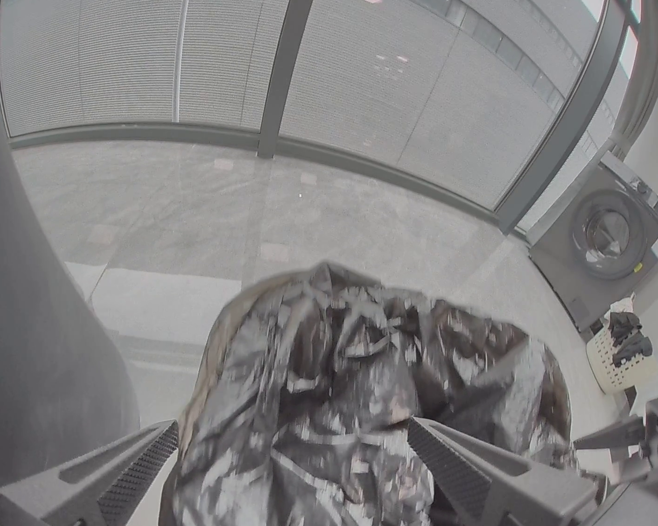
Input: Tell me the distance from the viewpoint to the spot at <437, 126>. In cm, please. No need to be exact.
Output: Maybe 107 centimeters.
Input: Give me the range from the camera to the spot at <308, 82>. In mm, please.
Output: Approximately 876 millimeters.
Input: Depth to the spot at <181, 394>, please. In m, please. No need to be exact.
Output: 0.26 meters.
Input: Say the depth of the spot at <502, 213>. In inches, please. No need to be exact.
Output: Around 57 inches.
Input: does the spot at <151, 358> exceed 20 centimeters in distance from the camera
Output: Yes
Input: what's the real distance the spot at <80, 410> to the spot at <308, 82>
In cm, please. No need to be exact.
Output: approx 115 centimeters
